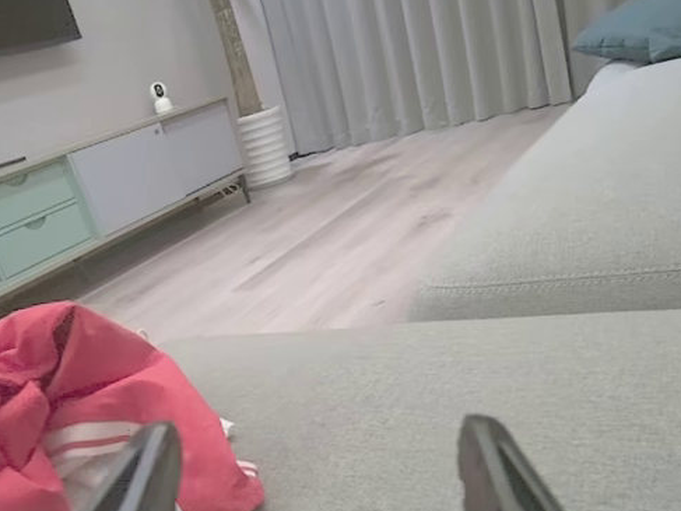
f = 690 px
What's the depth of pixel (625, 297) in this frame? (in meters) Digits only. 0.59
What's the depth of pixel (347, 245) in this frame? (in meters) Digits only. 2.19
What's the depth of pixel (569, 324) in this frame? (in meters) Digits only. 0.44
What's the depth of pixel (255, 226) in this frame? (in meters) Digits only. 2.85
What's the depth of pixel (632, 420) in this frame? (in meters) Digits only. 0.30
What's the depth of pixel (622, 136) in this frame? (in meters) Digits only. 0.91
